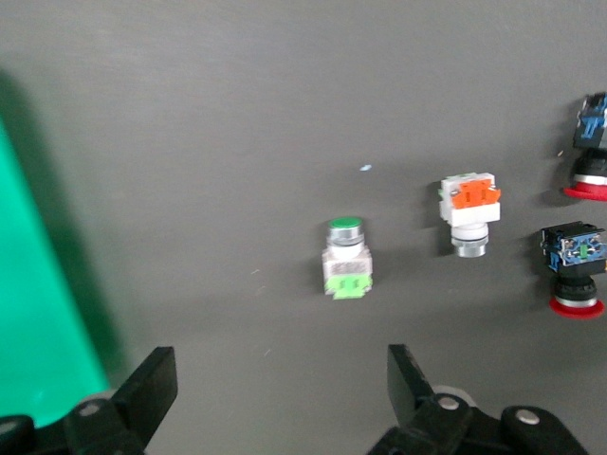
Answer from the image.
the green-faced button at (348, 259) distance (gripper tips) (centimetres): 15
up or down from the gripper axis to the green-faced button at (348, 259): up
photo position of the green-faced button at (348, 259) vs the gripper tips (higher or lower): higher
